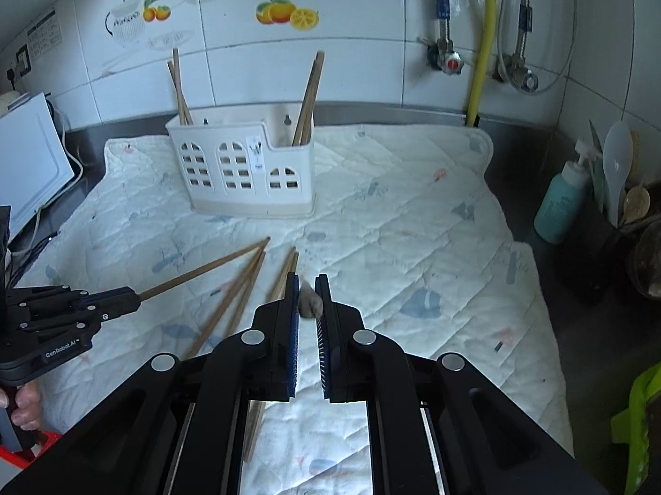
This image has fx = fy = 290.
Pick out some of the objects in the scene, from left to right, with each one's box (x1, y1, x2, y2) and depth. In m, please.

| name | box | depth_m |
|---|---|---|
| white box | [166, 103, 314, 217] | 0.354 |
| metal valve | [428, 39, 464, 75] | 0.321 |
| metal valve | [503, 56, 539, 93] | 0.291 |

